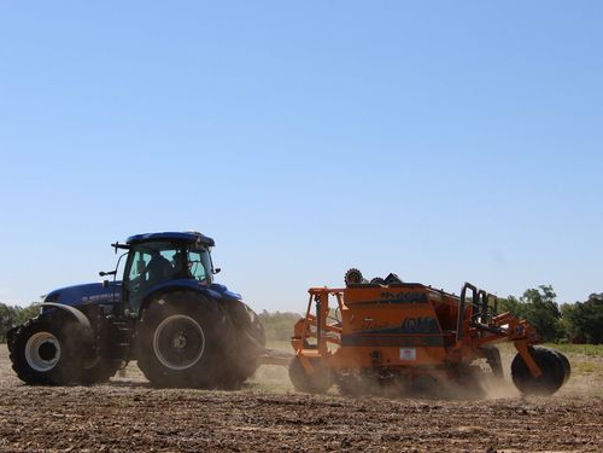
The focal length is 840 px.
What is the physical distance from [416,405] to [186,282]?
4.80 meters

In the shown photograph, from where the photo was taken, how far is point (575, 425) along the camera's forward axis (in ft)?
31.2

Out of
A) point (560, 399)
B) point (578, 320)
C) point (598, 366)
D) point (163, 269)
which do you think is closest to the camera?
point (560, 399)

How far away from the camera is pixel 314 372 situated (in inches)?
535

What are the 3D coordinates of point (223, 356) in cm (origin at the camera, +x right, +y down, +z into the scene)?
(-129, 217, 1397)

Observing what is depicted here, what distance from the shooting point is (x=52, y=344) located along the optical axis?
49.7 feet

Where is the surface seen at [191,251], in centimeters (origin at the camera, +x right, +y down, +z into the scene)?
(-199, 46, 1515)

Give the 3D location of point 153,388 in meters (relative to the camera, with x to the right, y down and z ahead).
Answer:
(-2.49, 2.72, 14.11)

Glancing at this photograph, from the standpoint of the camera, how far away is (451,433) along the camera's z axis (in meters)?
8.87

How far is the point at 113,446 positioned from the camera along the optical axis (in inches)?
309

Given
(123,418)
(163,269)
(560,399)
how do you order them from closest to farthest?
(123,418), (560,399), (163,269)

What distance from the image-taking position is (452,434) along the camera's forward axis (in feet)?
28.9

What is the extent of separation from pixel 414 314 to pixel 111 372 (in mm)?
6026

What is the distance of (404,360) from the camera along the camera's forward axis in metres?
13.2

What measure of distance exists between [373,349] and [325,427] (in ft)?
13.5

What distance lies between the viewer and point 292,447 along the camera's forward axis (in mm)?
7877

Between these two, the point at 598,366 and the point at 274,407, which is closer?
the point at 274,407

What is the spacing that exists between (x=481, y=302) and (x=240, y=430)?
693 cm

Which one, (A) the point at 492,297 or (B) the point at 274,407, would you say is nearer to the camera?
(B) the point at 274,407

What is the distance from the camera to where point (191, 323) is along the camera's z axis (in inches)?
563

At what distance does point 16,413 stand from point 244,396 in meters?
3.35

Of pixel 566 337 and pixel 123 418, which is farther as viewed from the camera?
pixel 566 337

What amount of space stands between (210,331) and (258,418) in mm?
4306
